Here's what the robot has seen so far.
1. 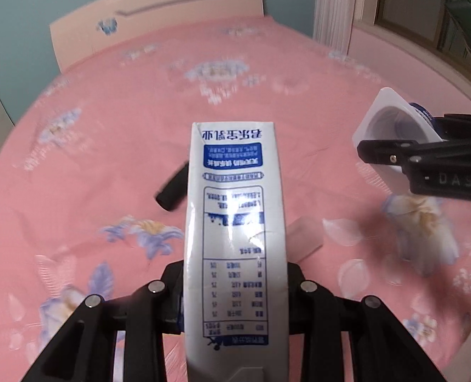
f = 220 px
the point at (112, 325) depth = 6.1 centimetres
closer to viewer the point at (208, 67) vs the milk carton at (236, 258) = the milk carton at (236, 258)
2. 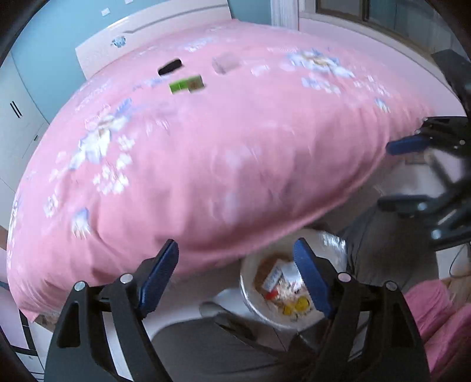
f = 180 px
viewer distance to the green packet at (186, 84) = 32.6 centimetres
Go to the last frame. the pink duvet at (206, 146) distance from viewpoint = 22.2 centimetres
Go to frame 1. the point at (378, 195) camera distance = 31.7 centimetres
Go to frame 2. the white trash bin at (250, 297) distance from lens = 34.7 centimetres
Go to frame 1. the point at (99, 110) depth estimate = 56.9 centimetres
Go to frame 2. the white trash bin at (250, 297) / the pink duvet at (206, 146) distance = 31.8 centimetres
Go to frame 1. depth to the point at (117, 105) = 57.0 centimetres
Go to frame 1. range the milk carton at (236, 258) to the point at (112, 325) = 5.6 centimetres
